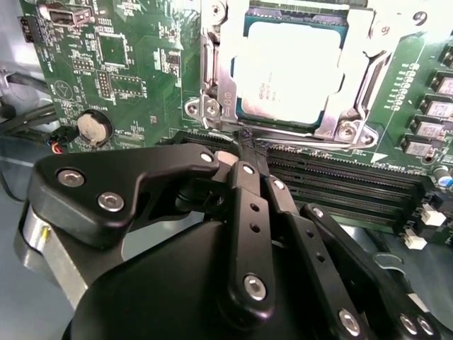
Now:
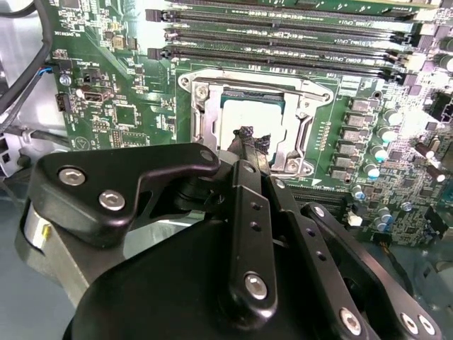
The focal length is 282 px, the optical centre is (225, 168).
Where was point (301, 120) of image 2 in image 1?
[370, 58]
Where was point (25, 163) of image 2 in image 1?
[8, 114]
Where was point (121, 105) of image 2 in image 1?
[106, 34]
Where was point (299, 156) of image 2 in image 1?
[358, 117]
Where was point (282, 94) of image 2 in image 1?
[344, 13]
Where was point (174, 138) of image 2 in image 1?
[178, 85]
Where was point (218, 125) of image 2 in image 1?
[239, 65]
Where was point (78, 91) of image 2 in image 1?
[42, 9]
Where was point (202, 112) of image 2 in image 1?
[217, 44]
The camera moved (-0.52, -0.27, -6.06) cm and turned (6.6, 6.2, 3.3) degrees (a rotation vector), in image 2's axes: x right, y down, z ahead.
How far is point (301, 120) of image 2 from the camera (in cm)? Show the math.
Match in image 1: (370, 58)
Lens distortion: small
Without the rotation = (370, 58) rotated by (-6.6, -6.2, -3.3) degrees = (324, 91)
Disparity in y = 91 - 120 = -29 px
Pixels from centre = 91 - 168 = -77 px
Depth = (focal length · move down - pixels from centre · move ahead) / disparity = (282 · (-0.27) - (-77) · (-6.06)) / (-29) = (-76.14 - 466.62) / (-29) = -542.76 / (-29) = 18.7 cm
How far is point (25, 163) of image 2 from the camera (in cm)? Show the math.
Match in image 1: (8, 114)
Lens distortion: small
Without the rotation = (8, 114) rotated by (-6.6, -6.2, -3.3) degrees = (-44, 158)
Disparity in x = -44 - 25 = -69 px
Pixels from centre = -44 - 225 = -269 px
Depth = (focal length · move right - pixels from centre · move ahead) / disparity = (282 · (-0.52) - (-269) · (-6.06)) / (-69) = (-146.64 - 1630.14) / (-69) = -1776.78 / (-69) = 25.8 cm
